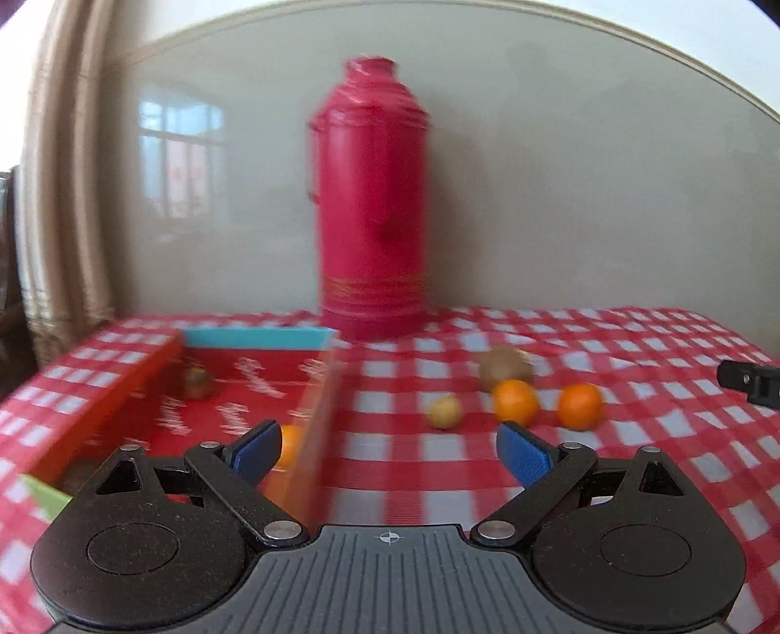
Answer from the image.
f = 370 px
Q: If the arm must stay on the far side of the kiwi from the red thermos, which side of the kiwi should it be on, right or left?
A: right
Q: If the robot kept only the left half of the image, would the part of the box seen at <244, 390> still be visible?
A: yes
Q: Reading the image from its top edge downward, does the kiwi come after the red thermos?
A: yes
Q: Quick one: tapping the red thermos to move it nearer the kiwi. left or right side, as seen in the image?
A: left
